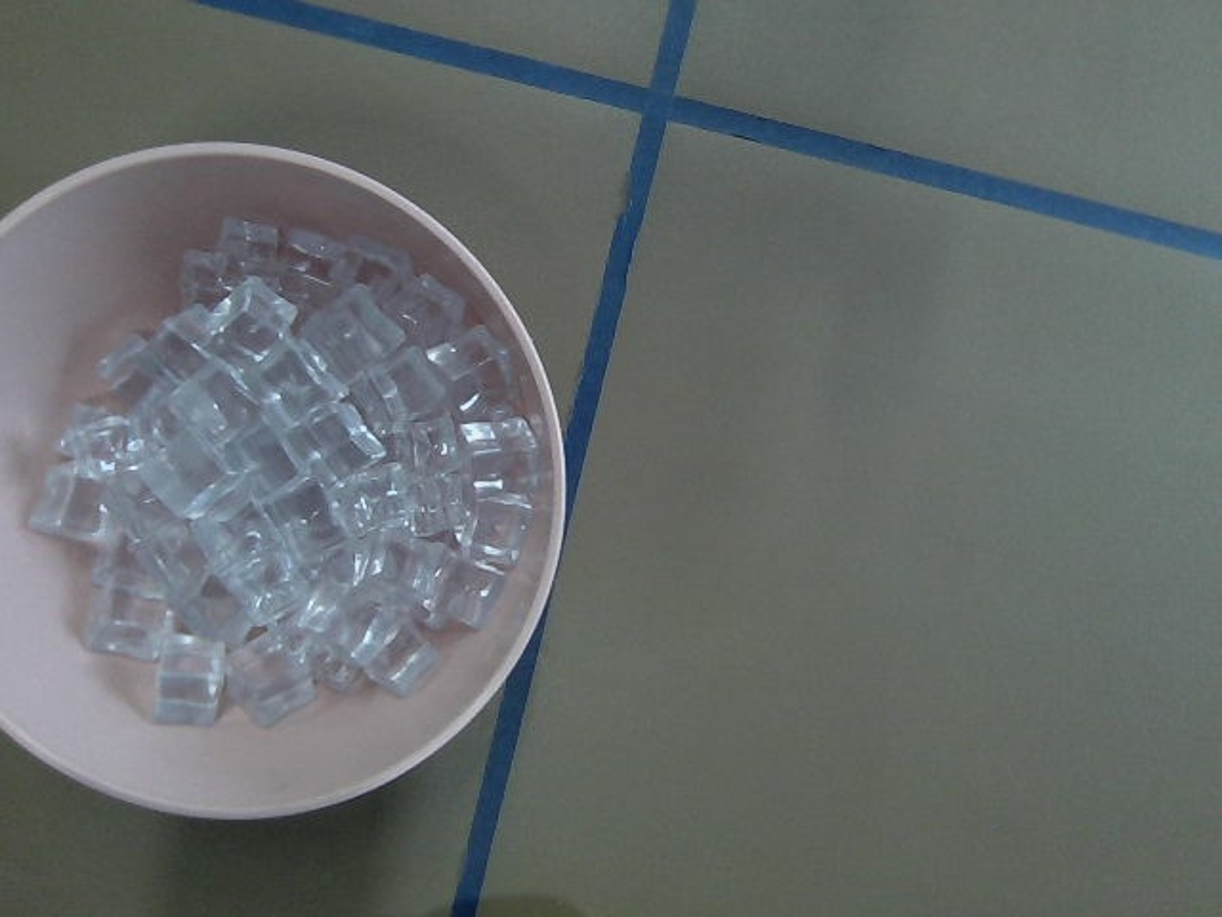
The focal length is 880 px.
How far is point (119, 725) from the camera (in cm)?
29.4
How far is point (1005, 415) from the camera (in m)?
0.364
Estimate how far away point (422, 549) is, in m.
0.311
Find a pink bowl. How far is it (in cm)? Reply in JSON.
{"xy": [90, 249], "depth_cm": 28.4}
